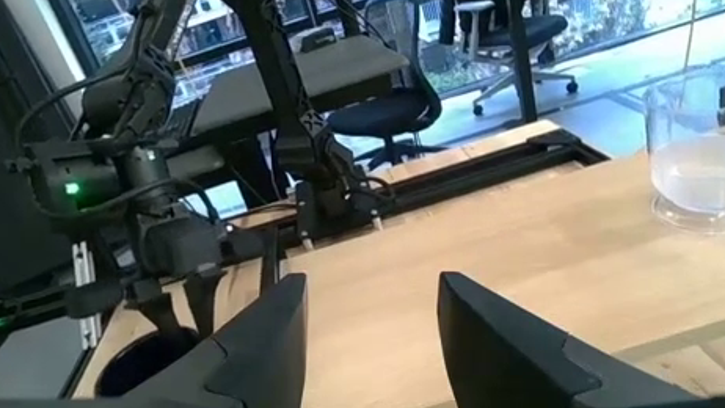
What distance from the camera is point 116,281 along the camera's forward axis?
0.410 meters

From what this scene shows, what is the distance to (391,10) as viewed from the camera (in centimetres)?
302.6

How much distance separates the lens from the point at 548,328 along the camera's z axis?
0.079 m

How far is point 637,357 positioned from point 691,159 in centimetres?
12.8

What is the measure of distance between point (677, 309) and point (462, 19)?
352.3 centimetres

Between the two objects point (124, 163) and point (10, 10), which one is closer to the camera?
point (124, 163)

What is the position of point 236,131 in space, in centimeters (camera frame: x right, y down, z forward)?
(-26.5, -15.2, 104.8)

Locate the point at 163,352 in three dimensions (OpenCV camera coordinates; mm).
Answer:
(-184, 137, 458)

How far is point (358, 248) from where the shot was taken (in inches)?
16.82

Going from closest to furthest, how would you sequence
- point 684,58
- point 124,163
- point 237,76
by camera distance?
1. point 124,163
2. point 237,76
3. point 684,58

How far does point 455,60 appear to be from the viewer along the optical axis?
3725 millimetres

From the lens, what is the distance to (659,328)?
274 mm

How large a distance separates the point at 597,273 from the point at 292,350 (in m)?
0.291

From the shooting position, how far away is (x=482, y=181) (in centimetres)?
78.7

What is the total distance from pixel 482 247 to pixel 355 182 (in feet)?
1.352

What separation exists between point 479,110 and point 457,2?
0.754 metres

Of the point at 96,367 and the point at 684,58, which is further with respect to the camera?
the point at 684,58

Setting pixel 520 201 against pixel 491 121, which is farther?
pixel 491 121

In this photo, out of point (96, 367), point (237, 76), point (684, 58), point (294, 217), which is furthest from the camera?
point (684, 58)

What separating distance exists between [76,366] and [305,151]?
416 mm

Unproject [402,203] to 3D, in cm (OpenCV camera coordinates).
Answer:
(5.9, -0.1, 77.8)

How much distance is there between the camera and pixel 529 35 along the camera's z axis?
3401 millimetres

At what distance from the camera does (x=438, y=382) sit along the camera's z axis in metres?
0.278
